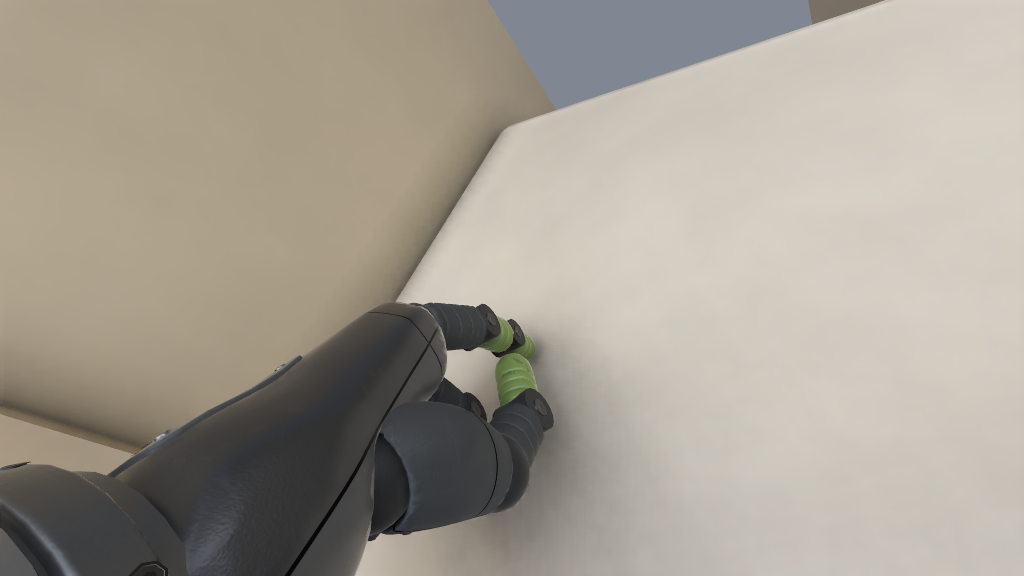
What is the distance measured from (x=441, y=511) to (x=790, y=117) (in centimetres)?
23.5

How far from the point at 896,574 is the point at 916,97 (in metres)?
0.182

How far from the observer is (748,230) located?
0.188 m

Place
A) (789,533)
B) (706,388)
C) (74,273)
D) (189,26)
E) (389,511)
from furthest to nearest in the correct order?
1. (189,26)
2. (74,273)
3. (706,388)
4. (789,533)
5. (389,511)

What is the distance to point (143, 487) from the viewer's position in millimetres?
64

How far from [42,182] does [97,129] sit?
37mm

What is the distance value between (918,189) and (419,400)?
190 mm

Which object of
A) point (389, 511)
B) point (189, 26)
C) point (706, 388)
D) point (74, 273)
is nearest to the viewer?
point (389, 511)

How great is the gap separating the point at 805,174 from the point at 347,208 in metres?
0.289

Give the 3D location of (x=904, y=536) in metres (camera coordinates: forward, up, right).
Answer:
(0.109, -0.063, 0.100)

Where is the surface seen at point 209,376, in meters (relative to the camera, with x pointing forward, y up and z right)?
(0.267, -0.055, -0.189)

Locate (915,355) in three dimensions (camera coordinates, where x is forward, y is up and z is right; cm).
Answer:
(12.9, -2.0, 12.2)

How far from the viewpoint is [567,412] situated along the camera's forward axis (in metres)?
0.189

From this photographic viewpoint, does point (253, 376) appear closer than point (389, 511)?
No

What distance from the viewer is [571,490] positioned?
0.167 meters

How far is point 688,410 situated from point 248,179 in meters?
0.290

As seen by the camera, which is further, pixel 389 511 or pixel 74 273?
pixel 74 273

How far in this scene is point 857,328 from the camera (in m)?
0.142

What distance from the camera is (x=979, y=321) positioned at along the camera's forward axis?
4.90 inches

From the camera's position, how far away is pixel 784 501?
127 mm

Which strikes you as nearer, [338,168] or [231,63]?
[231,63]

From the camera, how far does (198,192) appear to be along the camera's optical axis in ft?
0.853

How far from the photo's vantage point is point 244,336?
0.280m
